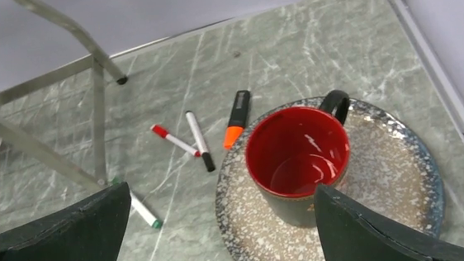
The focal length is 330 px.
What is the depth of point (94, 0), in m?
0.60
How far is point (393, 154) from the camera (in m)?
0.40
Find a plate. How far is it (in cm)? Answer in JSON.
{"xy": [390, 203], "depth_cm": 38.0}
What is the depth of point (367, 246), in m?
0.09
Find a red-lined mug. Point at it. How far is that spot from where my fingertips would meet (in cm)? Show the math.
Where the fingertips would meet: at (219, 192), depth ≈ 14.9 cm
Red-lined mug: at (298, 162), depth ≈ 40.7 cm
Ahead = object depth - fingertip depth = 40.7 - 14.9 = 25.8 cm
Right of the fingertips ≈ 8.9 cm
Down from the fingertips ≈ -0.5 cm
Straight-line distance = √(ahead² + right² + down²) = √(25.8² + 8.9² + (-0.5)²) = 27.3 cm
